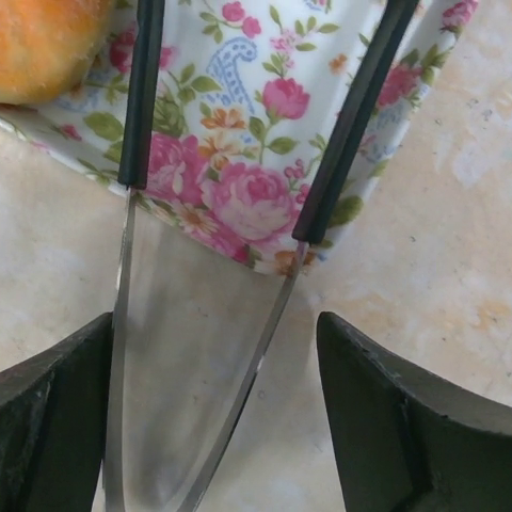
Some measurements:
the glossy floral tray seen at x=260, y=58 left-right offset from the jaws	right by 14 millimetres
finger-to-orange sugared bun seen at x=3, y=50 gap	97 millimetres
the glossy floral tray seen at x=260, y=58 camera distance	154 millimetres
